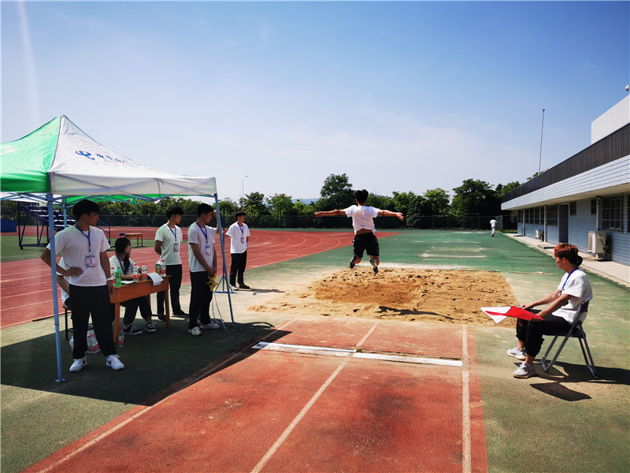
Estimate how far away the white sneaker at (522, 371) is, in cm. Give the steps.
Opposite edges: (513, 372), (535, 372)
True size across the view ≈ 22.4 cm
Apparent size = 535 - 513 = 22 px
Focal length ≈ 490 px
Depth = focal length * true size / apparent size = 490 * 22.4 / 22 = 498.9 cm
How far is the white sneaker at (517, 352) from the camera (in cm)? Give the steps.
Opposite edges: (507, 349), (526, 357)
True size across the view ≈ 22.3 cm
Apparent size = sqrt((526 - 507)^2 + (357 - 349)^2) = 21 px
Depth = focal length * true size / apparent size = 490 * 22.3 / 21 = 520.3 cm
